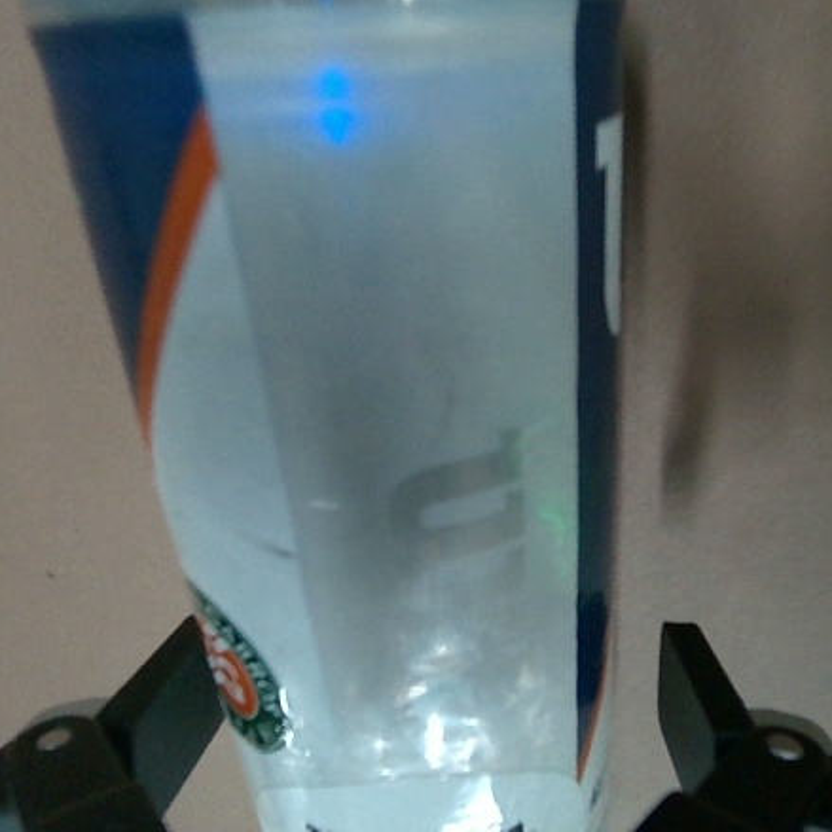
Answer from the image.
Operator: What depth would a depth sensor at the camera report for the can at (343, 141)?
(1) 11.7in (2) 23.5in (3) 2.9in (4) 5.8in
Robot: 3
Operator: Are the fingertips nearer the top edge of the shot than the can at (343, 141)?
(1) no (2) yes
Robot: 1
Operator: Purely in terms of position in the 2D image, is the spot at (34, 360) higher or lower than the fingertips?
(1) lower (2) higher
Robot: 2
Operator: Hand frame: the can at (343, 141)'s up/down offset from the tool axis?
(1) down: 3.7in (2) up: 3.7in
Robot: 2
